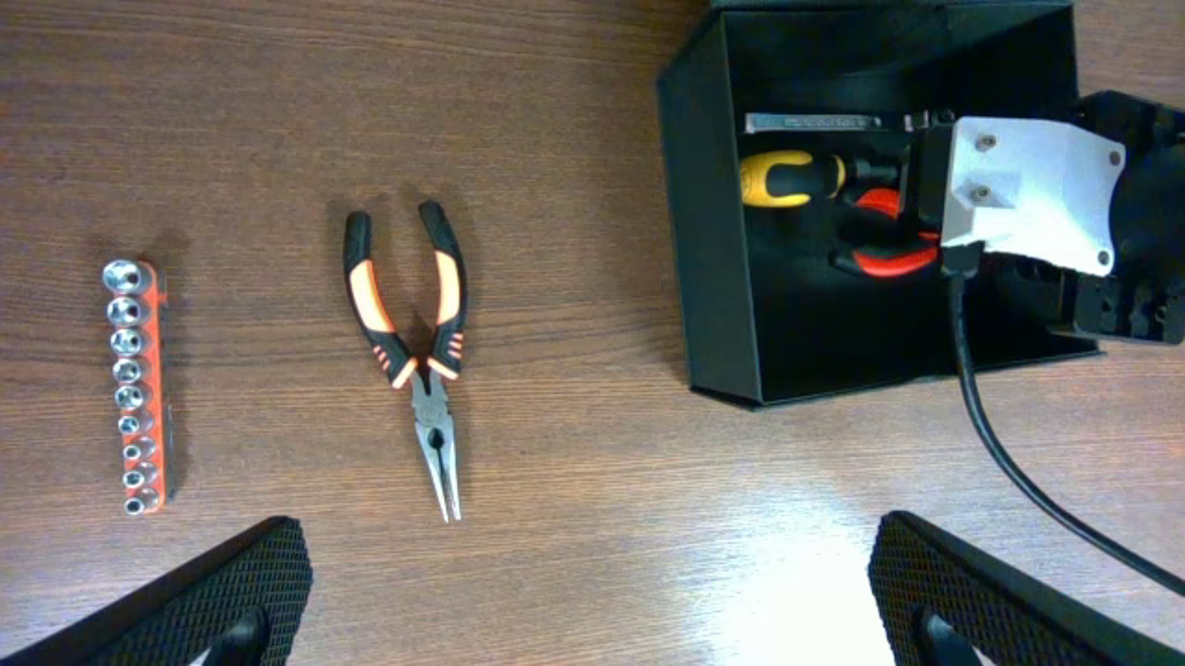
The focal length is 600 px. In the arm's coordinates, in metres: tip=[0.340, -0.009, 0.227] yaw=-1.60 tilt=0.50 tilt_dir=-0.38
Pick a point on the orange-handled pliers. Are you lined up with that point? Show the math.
Orange-handled pliers: pixel (400, 367)
Where the gripper would land: (512, 398)
Error right in the picture ≈ -0.057 m
Error up in the picture ≈ 0.018 m
Picture right, in the arm's axes = (cos(yaw), sin(yaw)) = (cos(-1.60), sin(-1.60)) = (-0.029, -1.000)
Picture up, in the arm's axes = (-sin(yaw), cos(yaw)) = (1.000, -0.029)
Move = error right × picture right + error up × picture up = -0.057 × (-0.029, -1.000) + 0.018 × (1.000, -0.029) = (0.020, 0.056) m
Target = tip + move = (0.340, -0.009) + (0.020, 0.056) = (0.360, 0.047) m
Distance to move = √(0.020² + 0.056²) = 0.059 m
Lined up (within 0.02 m)? 0.059 ≥ 0.02, so no
